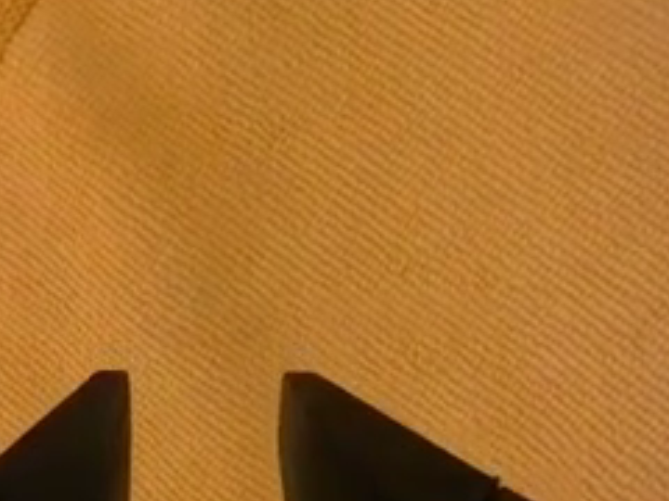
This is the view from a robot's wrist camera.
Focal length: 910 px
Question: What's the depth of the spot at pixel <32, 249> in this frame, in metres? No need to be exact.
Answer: Roughly 0.17 m.

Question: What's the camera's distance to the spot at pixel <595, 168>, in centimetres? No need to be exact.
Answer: Roughly 17 cm.

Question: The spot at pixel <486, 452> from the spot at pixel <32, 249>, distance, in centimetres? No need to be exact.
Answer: Roughly 9 cm.

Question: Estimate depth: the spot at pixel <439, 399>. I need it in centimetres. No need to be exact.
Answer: Roughly 17 cm.

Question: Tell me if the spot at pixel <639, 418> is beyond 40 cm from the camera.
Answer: No.

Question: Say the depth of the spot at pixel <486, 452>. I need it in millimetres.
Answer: Roughly 176 mm.

